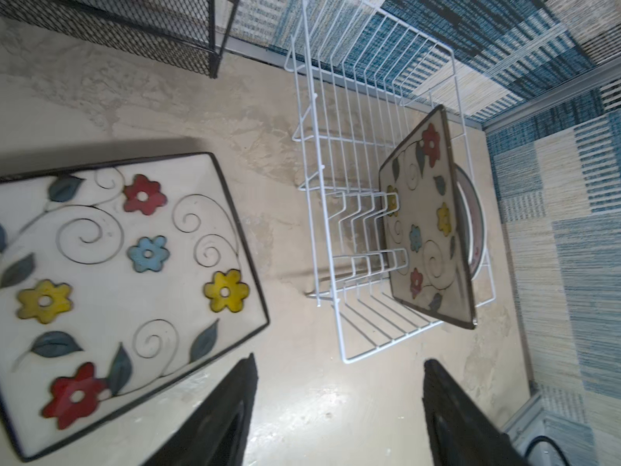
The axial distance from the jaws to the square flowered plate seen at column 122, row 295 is 128 mm.
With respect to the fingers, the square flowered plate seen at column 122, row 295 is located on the left.
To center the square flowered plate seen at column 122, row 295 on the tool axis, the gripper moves 205 mm left and 76 mm down.
